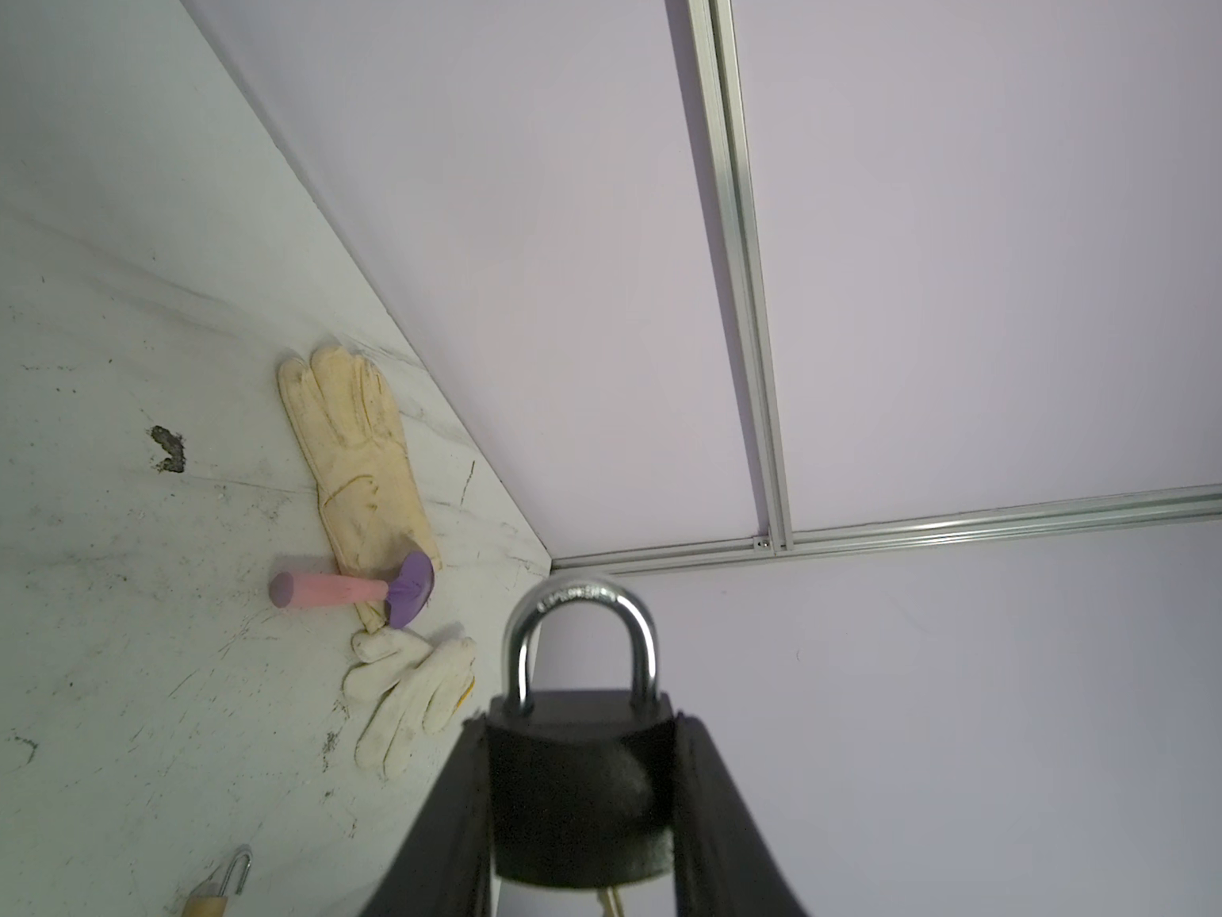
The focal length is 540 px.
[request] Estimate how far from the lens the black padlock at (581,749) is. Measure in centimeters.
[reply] 8.7 centimeters
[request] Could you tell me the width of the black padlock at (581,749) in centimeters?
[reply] 3.1 centimeters
